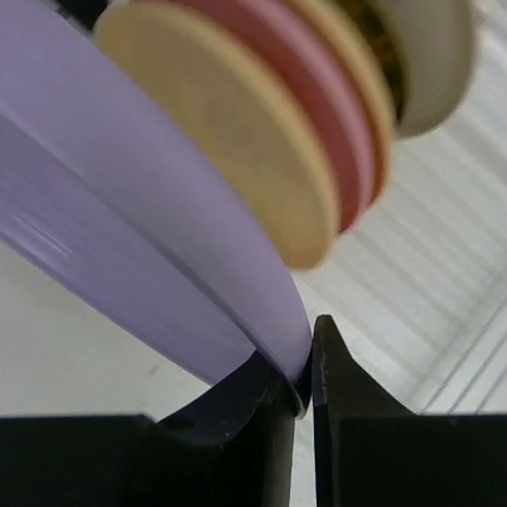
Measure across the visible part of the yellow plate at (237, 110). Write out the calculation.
Actual size: about 15.8 cm
Opposite edges: (136, 2), (335, 233)
Size in the image = sqrt((335 - 136)^2 + (233 - 2)^2) = 305 px
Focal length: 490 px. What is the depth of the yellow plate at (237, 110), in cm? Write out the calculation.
Depth = focal length * actual size / size in the image = 490 * 15.8 / 305 = 25.4 cm
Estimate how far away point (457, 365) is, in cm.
43.5
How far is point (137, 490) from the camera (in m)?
0.031
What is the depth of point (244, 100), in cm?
23.8
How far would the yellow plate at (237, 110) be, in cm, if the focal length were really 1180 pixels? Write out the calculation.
Depth = focal length * actual size / size in the image = 1180 * 15.8 / 305 = 61.1 cm
